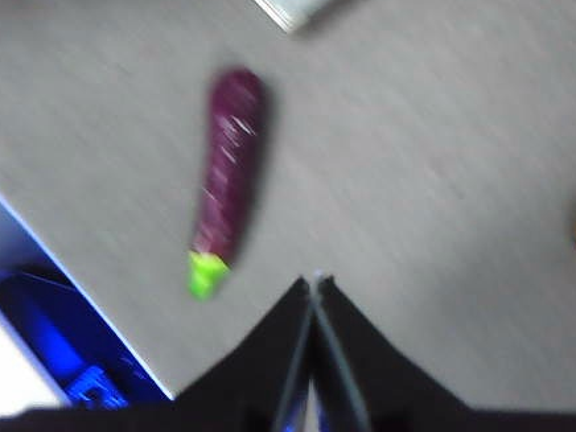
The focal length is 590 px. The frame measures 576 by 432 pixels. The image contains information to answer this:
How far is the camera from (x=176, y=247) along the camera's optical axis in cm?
43.0

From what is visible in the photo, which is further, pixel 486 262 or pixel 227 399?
pixel 486 262

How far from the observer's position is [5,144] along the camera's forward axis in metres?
0.430

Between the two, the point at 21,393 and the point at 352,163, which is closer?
the point at 21,393

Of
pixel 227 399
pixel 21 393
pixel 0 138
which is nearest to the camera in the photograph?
pixel 227 399

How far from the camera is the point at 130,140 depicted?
1.443 ft

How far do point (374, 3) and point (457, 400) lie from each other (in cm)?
45.0

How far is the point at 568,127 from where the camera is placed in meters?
0.480

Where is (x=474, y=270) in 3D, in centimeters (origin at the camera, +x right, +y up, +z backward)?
(14.2, -4.1, -45.1)

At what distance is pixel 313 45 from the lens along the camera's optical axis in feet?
1.546

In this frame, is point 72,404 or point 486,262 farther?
point 486,262

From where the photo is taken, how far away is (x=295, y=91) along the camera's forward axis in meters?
0.462

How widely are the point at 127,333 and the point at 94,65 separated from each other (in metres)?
0.197

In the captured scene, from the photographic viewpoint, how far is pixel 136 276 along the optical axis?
0.424 meters

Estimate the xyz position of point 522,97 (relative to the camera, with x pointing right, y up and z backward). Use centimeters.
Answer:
(19.4, 9.9, -48.1)

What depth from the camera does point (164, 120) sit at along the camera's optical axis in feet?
1.461

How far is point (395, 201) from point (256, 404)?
1.265 feet

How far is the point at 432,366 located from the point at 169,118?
0.266 metres

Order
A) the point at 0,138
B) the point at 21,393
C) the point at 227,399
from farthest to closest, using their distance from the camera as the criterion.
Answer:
the point at 0,138 > the point at 21,393 > the point at 227,399

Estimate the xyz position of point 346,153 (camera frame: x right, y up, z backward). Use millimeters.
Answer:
(46, 48, -457)

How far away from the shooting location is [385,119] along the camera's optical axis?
1.527 feet

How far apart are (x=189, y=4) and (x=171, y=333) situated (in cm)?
25.2

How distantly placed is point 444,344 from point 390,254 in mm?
76
